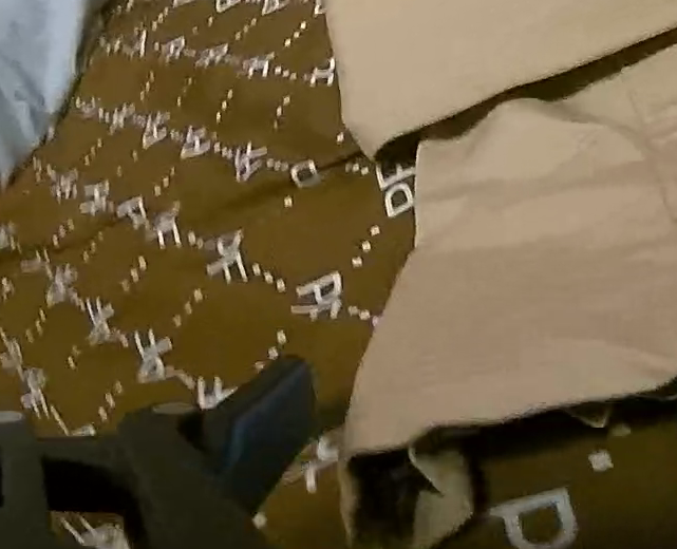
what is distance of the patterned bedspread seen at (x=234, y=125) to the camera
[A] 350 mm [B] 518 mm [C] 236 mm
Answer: [B] 518 mm
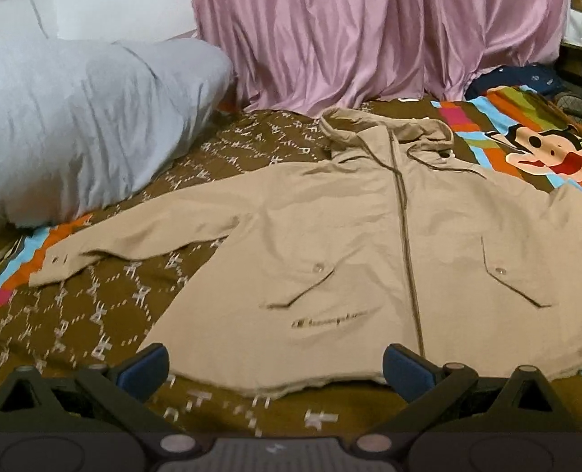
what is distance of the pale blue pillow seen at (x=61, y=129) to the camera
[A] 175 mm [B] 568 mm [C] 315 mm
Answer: [B] 568 mm
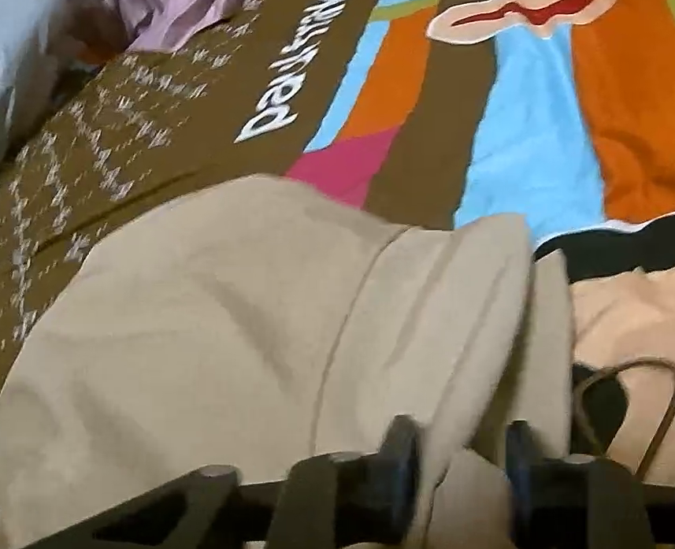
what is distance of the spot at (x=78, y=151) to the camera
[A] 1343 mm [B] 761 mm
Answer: [B] 761 mm
